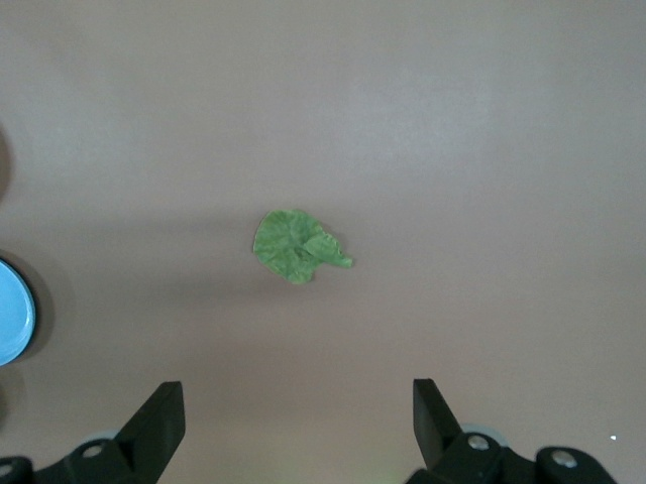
<question>What's the depth to the surface at (347, 41) (cm)?</question>
<answer>53.0 centimeters</answer>
<question>distance from camera to the surface at (616, 218) (cm)?</question>
<answer>56.2 centimeters</answer>
<question>Is the surface at (608, 336) in excess of 100 centimeters from the lens? Reply YES or NO.</question>
<answer>NO</answer>
<question>Report the point-to-point distance between the surface at (616, 218) and the surface at (608, 336). In cm, please.</question>
<answer>18.5 centimeters</answer>
<question>For this image, determine the depth of the surface at (111, 26). In cm, please.</question>
<answer>54.0 centimeters</answer>
<question>Range to the surface at (25, 44) (cm)?</question>
<answer>54.9 centimeters</answer>
<question>Work out how far the surface at (278, 316) is from the camera's viewpoint. In cm, please.</question>
<answer>61.6 centimeters</answer>
<question>distance from camera to the surface at (82, 259) (cm)?</question>
<answer>61.1 centimeters</answer>
